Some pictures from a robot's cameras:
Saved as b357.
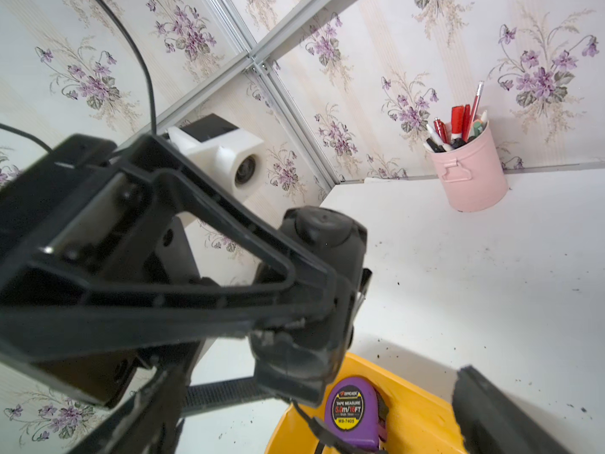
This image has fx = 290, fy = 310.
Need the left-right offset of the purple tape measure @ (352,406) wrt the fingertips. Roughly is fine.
4 centimeters to the right, approximately.
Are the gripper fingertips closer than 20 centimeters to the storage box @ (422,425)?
no
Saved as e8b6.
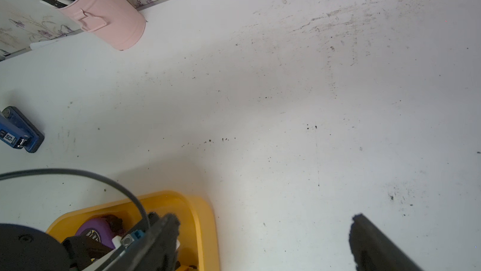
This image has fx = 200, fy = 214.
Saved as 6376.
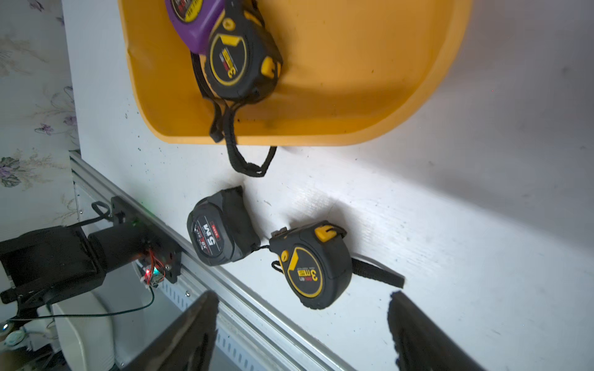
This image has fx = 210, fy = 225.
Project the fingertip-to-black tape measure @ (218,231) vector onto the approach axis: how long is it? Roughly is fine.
11 centimeters forward.
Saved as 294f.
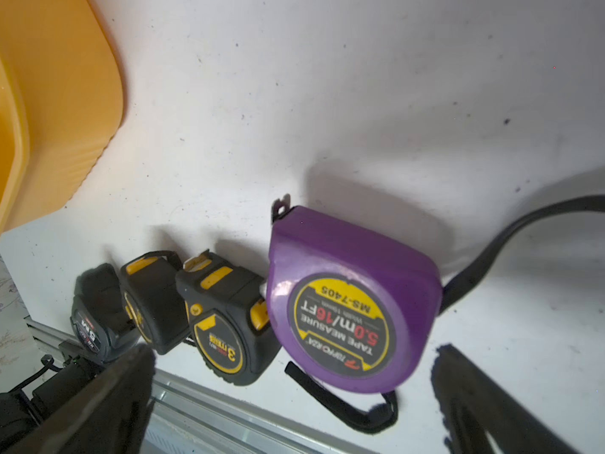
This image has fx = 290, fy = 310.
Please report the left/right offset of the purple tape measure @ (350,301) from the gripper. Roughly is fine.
From here, 2 centimeters to the right.
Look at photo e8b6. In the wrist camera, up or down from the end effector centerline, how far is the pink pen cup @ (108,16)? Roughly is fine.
7 centimeters up relative to the gripper axis.
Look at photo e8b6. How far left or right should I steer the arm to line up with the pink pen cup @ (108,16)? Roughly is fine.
Maybe 28 centimeters to the left.
